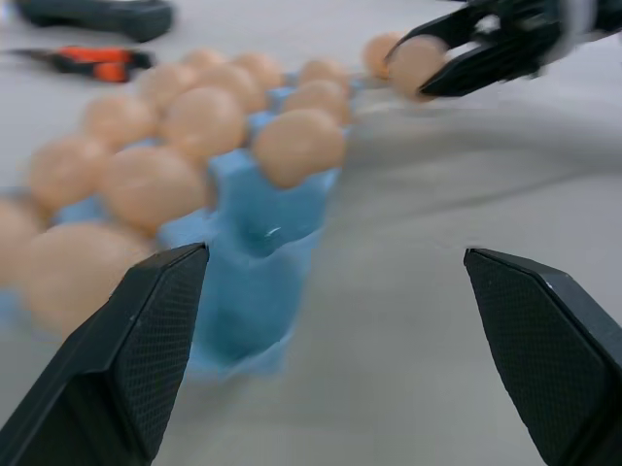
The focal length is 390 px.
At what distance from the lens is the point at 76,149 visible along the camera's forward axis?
0.167 meters

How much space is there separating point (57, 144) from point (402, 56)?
0.791 feet

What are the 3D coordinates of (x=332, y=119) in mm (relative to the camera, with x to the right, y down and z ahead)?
(12, -62, 206)

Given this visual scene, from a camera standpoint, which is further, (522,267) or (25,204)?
(25,204)

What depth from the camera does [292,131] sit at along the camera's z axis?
192mm

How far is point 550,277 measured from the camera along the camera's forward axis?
7.3cm

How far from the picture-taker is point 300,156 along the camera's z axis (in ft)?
0.622

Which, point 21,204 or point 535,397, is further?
point 21,204

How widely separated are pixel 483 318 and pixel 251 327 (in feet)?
0.259

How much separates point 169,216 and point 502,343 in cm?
12.8

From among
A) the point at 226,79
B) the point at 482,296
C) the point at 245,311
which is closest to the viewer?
the point at 482,296

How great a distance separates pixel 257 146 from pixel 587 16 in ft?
0.748

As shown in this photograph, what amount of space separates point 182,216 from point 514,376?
5.11 inches

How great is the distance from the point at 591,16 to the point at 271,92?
0.697ft

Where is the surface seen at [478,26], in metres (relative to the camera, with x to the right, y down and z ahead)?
(0.131, -0.163, 0.295)

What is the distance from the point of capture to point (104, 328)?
6.1 centimetres

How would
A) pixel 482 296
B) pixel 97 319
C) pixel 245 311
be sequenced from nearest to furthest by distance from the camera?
pixel 97 319 → pixel 482 296 → pixel 245 311

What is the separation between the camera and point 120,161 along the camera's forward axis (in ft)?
0.506

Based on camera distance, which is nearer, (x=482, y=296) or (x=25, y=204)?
(x=482, y=296)

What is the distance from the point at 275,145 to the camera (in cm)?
19.0

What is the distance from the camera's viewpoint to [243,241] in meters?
0.175

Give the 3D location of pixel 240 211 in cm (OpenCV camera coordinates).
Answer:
(-3.3, -1.1, 18.0)

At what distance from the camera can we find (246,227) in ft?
0.596
